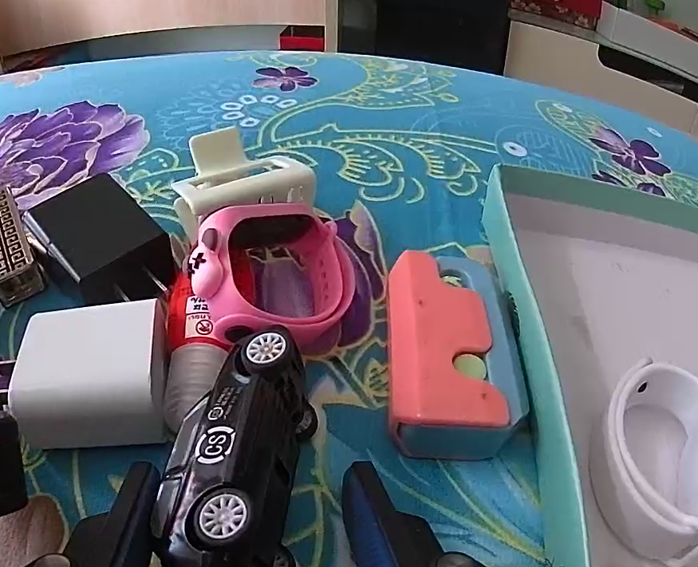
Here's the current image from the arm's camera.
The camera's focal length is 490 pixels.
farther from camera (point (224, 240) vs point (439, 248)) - point (439, 248)
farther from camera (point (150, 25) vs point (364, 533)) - point (150, 25)
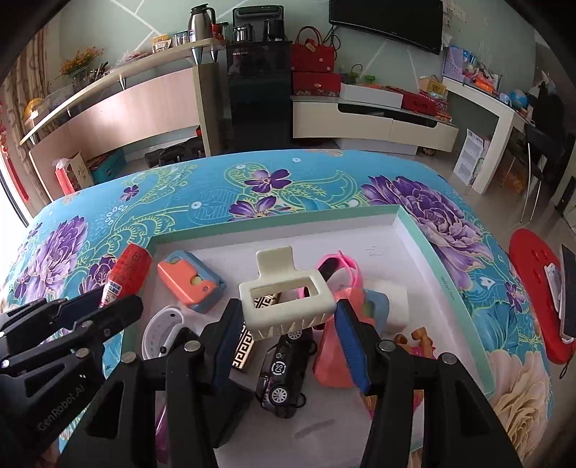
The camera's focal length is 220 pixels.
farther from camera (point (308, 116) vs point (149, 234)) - point (308, 116)
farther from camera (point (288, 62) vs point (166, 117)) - point (166, 117)
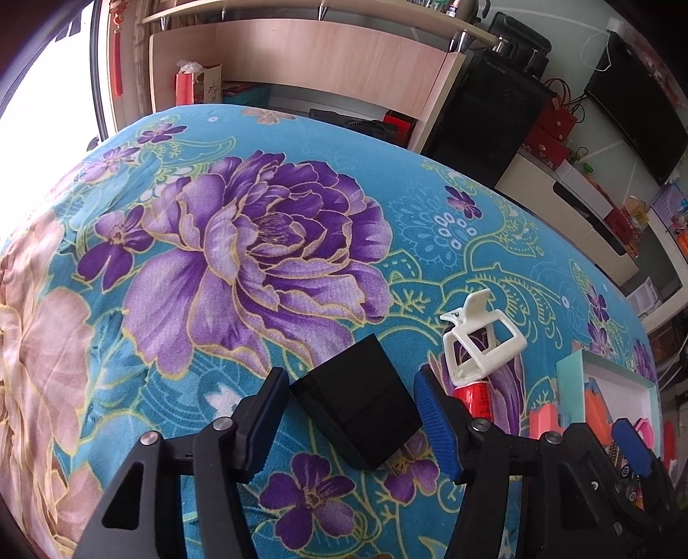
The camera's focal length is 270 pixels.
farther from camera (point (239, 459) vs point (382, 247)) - point (382, 247)
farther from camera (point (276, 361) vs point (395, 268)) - point (395, 268)
